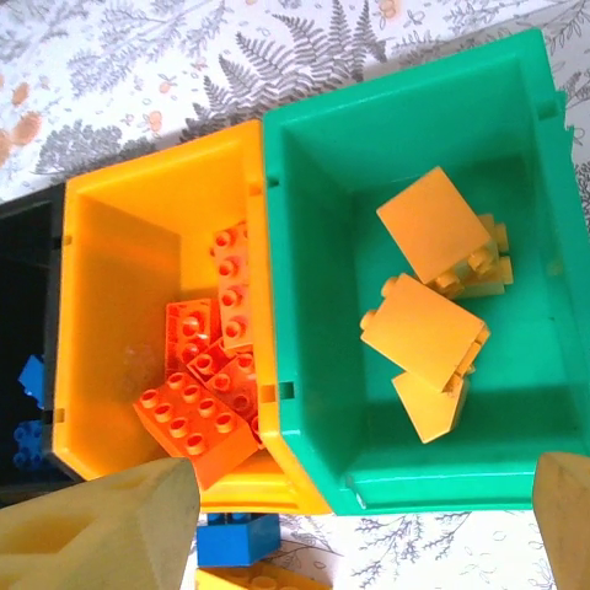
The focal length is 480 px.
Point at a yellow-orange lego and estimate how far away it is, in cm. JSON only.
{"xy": [418, 328], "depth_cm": 18.5}
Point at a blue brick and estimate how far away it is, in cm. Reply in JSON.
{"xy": [237, 540], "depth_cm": 23.5}
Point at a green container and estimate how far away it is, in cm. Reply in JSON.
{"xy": [477, 113], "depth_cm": 20.8}
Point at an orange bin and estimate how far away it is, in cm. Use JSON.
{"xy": [144, 215], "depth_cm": 27.8}
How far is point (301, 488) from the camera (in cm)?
20.9
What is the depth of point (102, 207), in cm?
25.8
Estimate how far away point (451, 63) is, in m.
0.187
